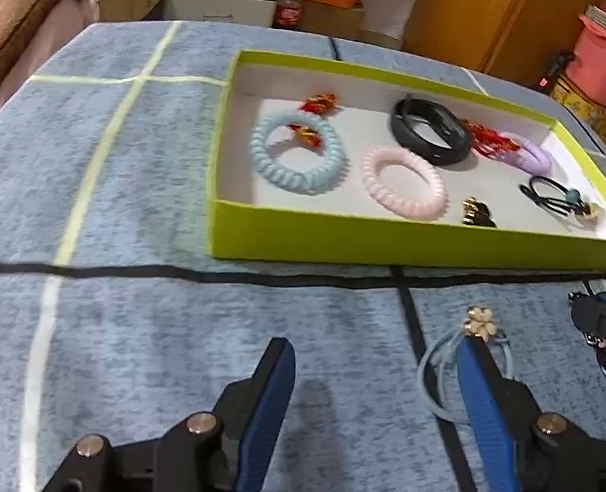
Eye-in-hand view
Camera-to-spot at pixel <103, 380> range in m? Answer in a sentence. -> Along the camera's viewing axis, the spot at pixel <103, 380> is 0.125 metres out.
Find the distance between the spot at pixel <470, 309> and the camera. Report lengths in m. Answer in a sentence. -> The spot at pixel <470, 309> has a depth from the camera of 0.156 metres.
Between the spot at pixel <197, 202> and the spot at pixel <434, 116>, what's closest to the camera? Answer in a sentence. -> Out of the spot at pixel <197, 202> and the spot at pixel <434, 116>, closest to the camera is the spot at pixel <197, 202>.
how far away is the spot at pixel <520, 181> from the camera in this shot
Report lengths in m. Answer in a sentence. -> The spot at pixel <520, 181> appears at a camera distance of 0.257 metres.
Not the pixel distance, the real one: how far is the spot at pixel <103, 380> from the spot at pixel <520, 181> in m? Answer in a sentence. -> The distance separating the spot at pixel <103, 380> and the spot at pixel <520, 181> is roughly 0.285 metres.
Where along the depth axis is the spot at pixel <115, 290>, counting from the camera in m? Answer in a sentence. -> The estimated depth of the spot at pixel <115, 290> from the camera is 0.149 metres.
